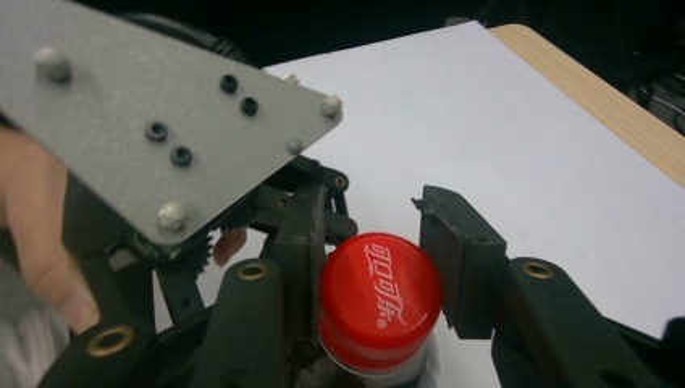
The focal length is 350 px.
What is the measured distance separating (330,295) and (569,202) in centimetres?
32.8

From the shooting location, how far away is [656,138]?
1.365 feet

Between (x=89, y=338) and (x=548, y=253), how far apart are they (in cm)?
32.9

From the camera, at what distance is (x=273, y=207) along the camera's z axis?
13.4 cm

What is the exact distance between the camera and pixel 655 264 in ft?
0.967

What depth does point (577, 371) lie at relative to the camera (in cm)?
5.7

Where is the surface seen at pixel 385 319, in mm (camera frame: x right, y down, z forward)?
(11, 32, 91)

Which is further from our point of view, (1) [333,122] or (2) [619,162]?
(2) [619,162]

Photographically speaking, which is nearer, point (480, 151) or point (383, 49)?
point (480, 151)

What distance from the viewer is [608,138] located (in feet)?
1.277

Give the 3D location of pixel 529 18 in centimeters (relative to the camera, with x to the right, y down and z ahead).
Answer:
(76.0, -71.0, 141.5)

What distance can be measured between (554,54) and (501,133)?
0.790 feet

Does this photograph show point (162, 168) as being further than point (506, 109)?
No

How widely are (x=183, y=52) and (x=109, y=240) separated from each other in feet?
0.174

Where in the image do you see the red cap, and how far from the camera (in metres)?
(380, 295), 0.094 metres

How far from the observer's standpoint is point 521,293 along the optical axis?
7.8cm

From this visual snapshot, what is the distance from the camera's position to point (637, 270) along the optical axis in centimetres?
29.2

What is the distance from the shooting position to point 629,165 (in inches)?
14.30
